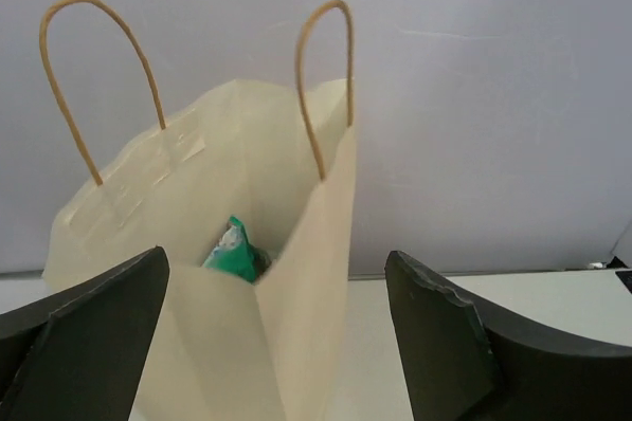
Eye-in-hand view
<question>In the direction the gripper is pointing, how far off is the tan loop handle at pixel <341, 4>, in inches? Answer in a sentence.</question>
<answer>Only counting the approach direction, the tan loop handle at pixel <341, 4> is forward of the fingertip plane by 12.3 in.</answer>
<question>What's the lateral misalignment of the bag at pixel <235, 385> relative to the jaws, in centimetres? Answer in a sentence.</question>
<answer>The sideways correction needed to align the end effector with the bag at pixel <235, 385> is 3.0 cm to the left.</answer>
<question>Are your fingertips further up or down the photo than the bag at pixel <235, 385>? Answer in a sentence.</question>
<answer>The fingertips are further up in the photo.</answer>
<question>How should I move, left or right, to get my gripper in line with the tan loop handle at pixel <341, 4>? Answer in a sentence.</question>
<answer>Relative to the end effector, the tan loop handle at pixel <341, 4> falls on the right.</answer>
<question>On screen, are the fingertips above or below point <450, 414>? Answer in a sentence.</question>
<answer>The fingertips appear above point <450, 414> in the frame.</answer>
